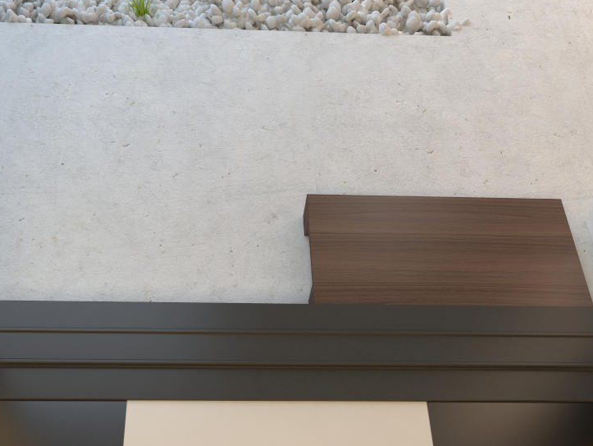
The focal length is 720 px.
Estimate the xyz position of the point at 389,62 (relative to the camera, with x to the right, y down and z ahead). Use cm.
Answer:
(30, -53, 246)

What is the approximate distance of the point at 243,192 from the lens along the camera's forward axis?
208 cm

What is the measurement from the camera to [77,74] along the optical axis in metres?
2.29

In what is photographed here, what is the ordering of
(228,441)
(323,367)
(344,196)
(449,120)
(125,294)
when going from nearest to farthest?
(228,441)
(323,367)
(125,294)
(344,196)
(449,120)

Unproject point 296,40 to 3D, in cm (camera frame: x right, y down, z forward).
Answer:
(0, -61, 248)

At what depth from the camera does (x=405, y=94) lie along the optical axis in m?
2.38

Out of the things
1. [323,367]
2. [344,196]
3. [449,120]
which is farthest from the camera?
[449,120]

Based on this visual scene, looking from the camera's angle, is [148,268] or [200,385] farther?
[148,268]

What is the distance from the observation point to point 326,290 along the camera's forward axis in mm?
1794

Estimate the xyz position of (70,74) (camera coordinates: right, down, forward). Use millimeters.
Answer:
(-716, -469, 2290)

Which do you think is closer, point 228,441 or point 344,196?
point 228,441

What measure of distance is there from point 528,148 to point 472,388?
94 centimetres

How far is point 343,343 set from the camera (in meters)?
1.66

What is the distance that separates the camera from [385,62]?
8.08ft

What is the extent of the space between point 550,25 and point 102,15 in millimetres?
1566

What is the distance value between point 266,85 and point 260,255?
2.15ft

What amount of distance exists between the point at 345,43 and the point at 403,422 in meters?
1.39

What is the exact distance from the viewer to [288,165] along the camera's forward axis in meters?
2.16

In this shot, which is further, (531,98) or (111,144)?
(531,98)

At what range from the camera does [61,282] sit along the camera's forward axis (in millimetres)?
1843

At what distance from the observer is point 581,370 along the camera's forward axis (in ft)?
5.55

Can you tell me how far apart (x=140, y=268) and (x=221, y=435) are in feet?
1.85

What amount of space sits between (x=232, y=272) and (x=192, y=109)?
0.60 metres
